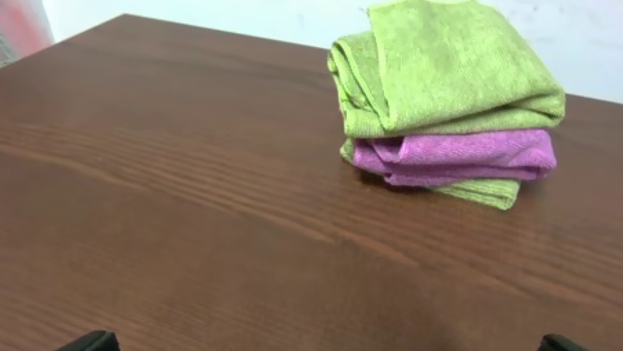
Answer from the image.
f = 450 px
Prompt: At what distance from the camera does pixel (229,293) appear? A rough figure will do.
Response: 0.29 m.

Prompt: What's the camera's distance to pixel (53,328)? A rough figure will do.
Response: 0.27 m.

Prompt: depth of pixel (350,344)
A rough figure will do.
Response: 0.26 m.

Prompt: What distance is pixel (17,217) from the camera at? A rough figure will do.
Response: 0.34 m.

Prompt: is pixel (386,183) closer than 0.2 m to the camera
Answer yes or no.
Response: No.

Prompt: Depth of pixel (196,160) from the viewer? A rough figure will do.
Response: 0.41 m.

